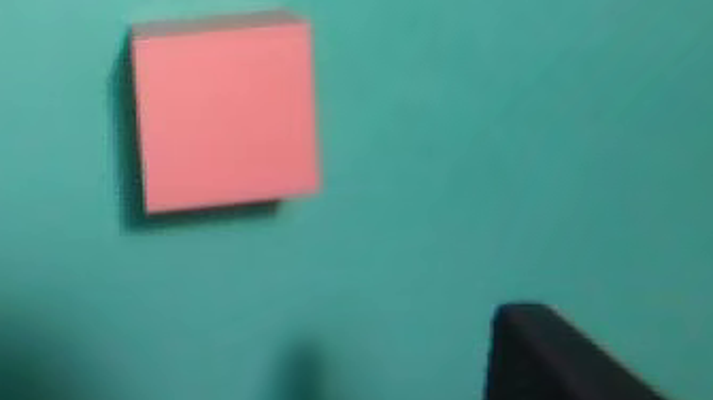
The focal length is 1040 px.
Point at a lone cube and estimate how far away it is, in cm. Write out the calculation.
Position in the image: (226, 113)
Edges: (130, 120), (315, 111)
Size in the image = sqrt((315 - 130)**2 + (120 - 111)**2) = 185 px
True size ~ 3.3 cm
Distance from the camera = focal length * true size / size in the image = 1040 * 3.3 / 185 = 18.6 cm
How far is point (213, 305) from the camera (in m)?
0.21
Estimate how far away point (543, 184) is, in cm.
21.8
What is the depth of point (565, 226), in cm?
22.0
